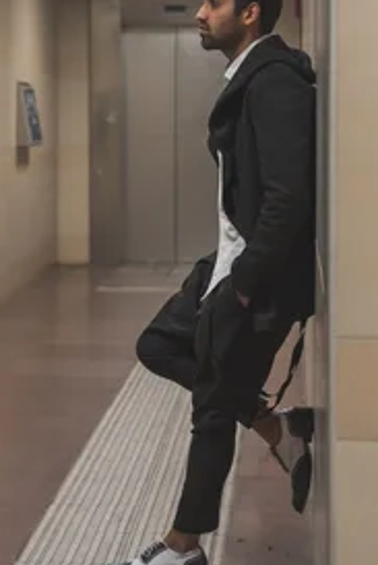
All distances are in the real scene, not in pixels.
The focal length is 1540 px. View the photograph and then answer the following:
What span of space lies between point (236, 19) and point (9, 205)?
24.3 ft

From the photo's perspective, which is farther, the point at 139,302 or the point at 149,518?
the point at 139,302

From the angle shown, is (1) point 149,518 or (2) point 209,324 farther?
(1) point 149,518

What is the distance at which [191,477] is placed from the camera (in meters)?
4.42

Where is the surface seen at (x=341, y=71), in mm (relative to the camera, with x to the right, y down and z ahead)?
(273, -377, 2745)

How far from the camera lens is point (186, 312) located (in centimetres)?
444

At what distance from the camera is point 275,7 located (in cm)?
422

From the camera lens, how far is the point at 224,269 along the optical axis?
415 centimetres

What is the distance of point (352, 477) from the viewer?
111 inches

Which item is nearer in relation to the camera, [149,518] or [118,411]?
[149,518]

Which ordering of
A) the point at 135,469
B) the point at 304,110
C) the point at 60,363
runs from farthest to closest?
the point at 60,363
the point at 135,469
the point at 304,110

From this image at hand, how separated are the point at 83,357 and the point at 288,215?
16.6 feet

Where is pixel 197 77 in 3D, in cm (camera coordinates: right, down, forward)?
(8, -196, 1466)

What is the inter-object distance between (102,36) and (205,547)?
30.7ft

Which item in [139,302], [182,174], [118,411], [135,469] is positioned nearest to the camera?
[135,469]

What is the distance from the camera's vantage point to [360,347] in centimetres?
279

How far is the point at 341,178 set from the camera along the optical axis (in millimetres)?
2766

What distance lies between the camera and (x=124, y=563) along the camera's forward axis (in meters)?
4.56

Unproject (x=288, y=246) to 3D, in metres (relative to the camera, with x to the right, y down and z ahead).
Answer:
(0.24, -0.09, 3.75)

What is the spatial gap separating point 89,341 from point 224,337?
5.21 meters

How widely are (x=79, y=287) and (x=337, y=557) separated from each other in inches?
371

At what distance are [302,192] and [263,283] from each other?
28 centimetres

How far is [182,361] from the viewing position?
4.43 meters
